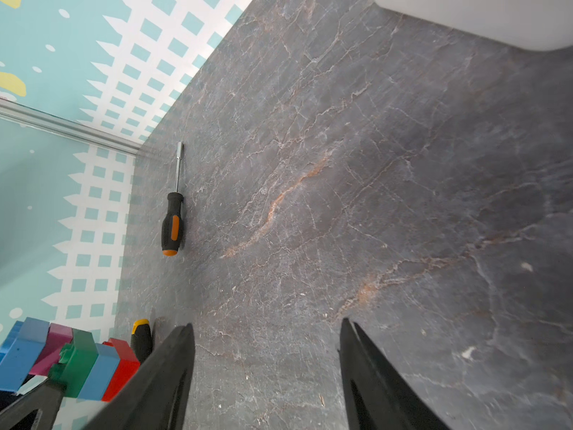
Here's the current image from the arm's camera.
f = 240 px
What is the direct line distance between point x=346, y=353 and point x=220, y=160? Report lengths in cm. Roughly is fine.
29 cm
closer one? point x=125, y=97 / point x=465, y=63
point x=465, y=63
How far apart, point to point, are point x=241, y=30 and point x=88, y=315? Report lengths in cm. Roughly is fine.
72 cm
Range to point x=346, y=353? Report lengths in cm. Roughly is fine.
10 cm
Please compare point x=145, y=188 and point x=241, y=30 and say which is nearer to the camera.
point x=241, y=30
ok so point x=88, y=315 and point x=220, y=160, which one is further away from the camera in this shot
point x=88, y=315
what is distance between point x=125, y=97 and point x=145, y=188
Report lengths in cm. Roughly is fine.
21 cm
